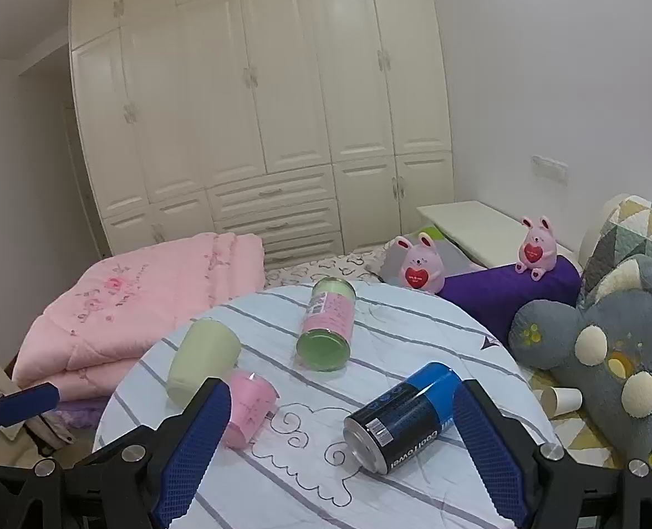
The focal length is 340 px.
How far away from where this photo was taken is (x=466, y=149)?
188.8 cm

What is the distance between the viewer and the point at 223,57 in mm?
1715

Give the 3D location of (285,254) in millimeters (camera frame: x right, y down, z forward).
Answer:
(-267, -67, 2235)

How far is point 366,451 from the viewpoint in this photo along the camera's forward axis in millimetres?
260

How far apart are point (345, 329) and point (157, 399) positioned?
0.902 ft

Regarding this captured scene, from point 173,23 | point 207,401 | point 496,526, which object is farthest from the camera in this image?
point 173,23

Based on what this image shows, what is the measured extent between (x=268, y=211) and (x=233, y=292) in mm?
1024

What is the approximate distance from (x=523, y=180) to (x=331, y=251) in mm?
1294

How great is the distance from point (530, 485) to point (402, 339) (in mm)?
398

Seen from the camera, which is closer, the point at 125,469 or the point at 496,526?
the point at 125,469

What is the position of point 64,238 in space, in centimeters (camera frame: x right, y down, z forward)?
(-259.5, -32.5, 266.1)

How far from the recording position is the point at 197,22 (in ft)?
5.228

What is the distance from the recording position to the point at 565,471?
57 mm

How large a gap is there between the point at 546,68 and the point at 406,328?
4.204 ft

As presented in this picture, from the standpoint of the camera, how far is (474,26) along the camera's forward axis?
1.376 metres

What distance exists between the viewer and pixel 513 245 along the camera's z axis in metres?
1.257

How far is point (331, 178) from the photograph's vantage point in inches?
82.29

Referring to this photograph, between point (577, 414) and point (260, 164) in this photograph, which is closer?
point (577, 414)

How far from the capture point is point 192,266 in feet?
4.304

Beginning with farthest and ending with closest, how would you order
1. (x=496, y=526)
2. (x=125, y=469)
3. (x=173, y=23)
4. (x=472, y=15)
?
(x=173, y=23)
(x=472, y=15)
(x=496, y=526)
(x=125, y=469)

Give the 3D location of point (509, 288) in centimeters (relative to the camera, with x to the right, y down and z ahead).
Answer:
(47.2, 5.5, 78.9)

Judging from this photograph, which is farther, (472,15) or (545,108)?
(472,15)

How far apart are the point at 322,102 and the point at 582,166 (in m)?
1.473
